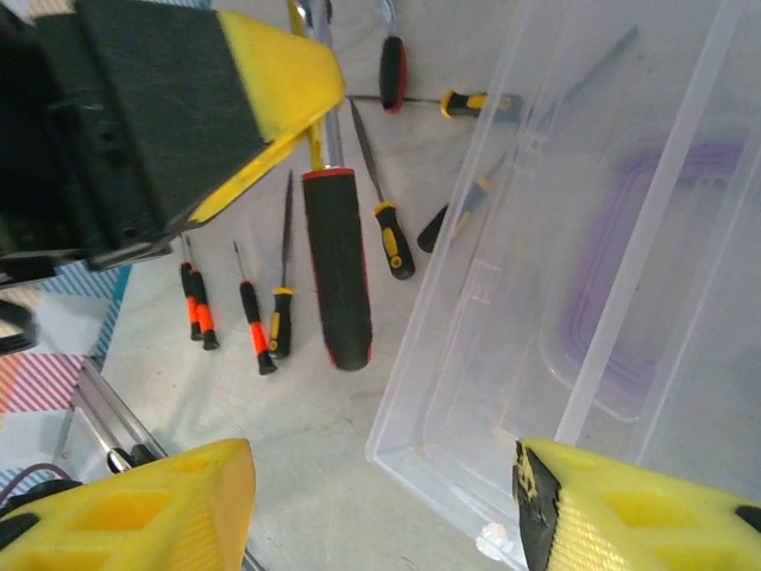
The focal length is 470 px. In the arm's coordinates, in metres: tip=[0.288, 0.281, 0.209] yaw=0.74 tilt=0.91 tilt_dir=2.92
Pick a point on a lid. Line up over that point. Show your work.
Lid: at (571, 262)
Spot straight below the gripper: (602, 425)
Gap right in the picture ≈ -0.005 m
Gap up in the picture ≈ 0.090 m
Picture right, in the arm's axes = (cos(yaw), sin(yaw)) = (cos(0.74), sin(0.74)) = (0.738, 0.674)
Picture up, in the arm's axes = (-sin(yaw), cos(yaw)) = (-0.674, 0.738)
Move = gap right · picture right + gap up · picture up = -0.005 · (0.738, 0.674) + 0.090 · (-0.674, 0.738) = (-0.064, 0.063) m
New position = tip + move = (0.288, 0.281) + (-0.064, 0.063) = (0.224, 0.344) m
Length of the move = √((-0.064)² + 0.063²) = 0.090 m
Already lined up (within 0.02 m)? 0.090 ≥ 0.02, so no
